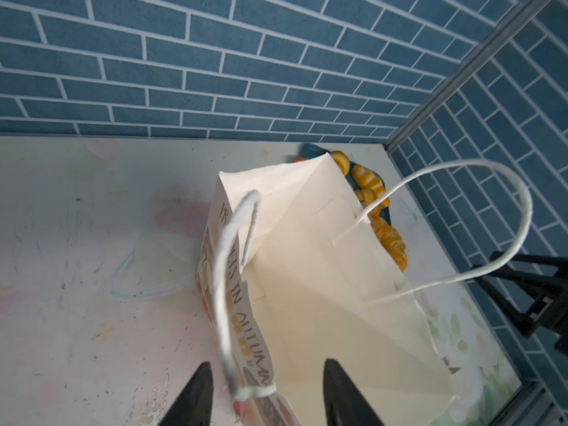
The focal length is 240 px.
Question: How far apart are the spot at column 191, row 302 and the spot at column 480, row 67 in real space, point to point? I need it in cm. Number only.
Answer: 87.7

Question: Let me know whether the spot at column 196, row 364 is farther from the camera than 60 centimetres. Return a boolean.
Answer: false

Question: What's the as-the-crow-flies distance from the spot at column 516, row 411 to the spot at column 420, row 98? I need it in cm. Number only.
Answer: 75.7

